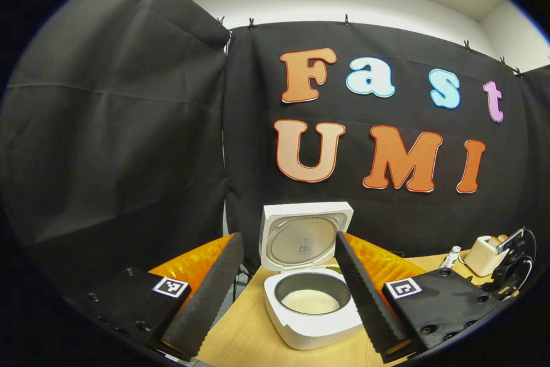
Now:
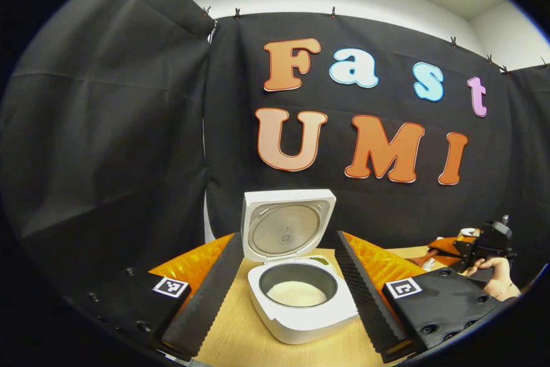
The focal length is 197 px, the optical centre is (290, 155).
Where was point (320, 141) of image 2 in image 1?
[338, 152]
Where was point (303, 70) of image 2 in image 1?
[320, 80]
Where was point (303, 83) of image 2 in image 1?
[320, 94]
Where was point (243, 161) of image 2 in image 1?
[262, 172]
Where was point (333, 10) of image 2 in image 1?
[346, 18]
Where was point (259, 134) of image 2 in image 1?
[278, 145]
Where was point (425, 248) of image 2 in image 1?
[441, 257]
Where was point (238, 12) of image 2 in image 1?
[252, 21]
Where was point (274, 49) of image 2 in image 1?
[290, 60]
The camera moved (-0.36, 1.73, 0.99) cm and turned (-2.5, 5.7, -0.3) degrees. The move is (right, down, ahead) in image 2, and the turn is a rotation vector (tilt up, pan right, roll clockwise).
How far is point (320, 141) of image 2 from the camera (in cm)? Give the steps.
Same point in image 1: (338, 152)
Lens distortion: small
Corrected for the turn = (338, 152) rotated by (2.5, -5.7, 0.3) degrees = (318, 144)
Shift in y = 144 - 141 = 3 px, too small to triangulate
Depth ≈ 86.9 cm
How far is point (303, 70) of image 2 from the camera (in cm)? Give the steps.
Same point in image 1: (320, 80)
Lens distortion: too large to triangulate
Depth ≈ 84.6 cm
